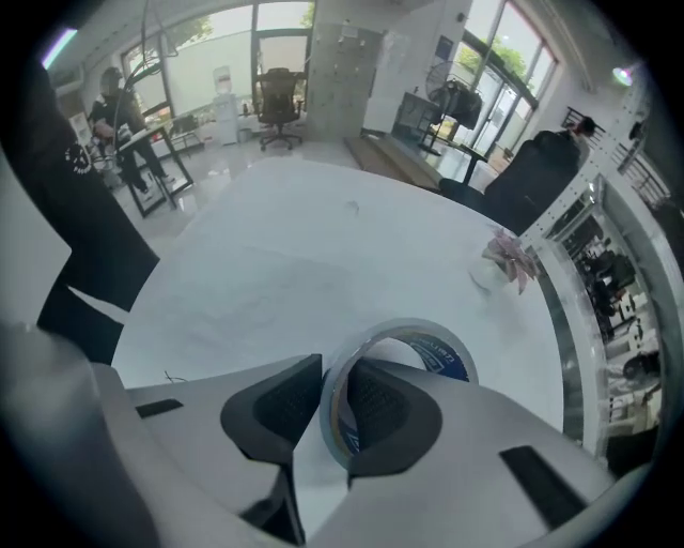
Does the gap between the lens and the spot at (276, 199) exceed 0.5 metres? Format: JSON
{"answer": false}

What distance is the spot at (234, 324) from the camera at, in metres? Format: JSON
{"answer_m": 0.123}

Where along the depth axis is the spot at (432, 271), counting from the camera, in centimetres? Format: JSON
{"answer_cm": 18.1}

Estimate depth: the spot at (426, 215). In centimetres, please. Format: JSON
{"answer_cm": 23.6}

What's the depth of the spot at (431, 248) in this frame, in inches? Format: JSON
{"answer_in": 7.8}

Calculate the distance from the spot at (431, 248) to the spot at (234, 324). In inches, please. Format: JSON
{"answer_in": 9.4}

